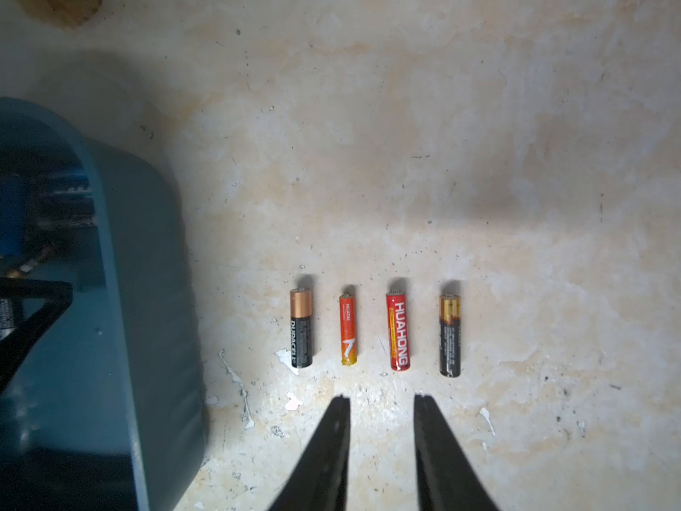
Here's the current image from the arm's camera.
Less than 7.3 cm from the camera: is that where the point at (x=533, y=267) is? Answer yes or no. No.
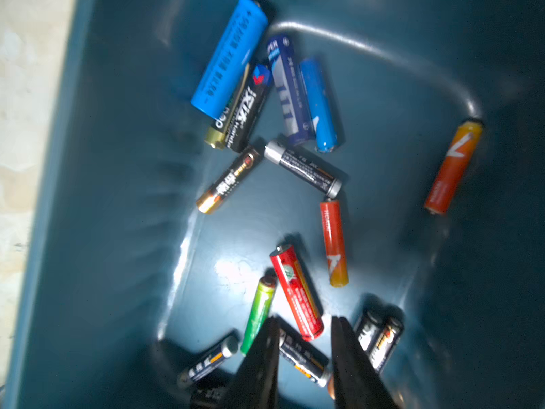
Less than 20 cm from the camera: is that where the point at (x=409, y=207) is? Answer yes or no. Yes.
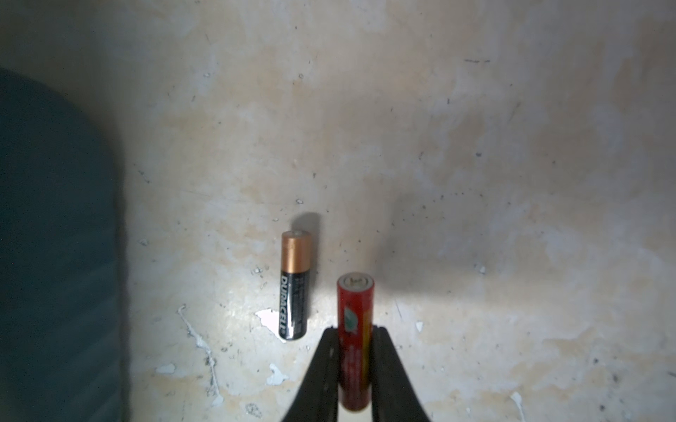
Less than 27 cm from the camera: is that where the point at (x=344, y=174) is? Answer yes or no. Yes.
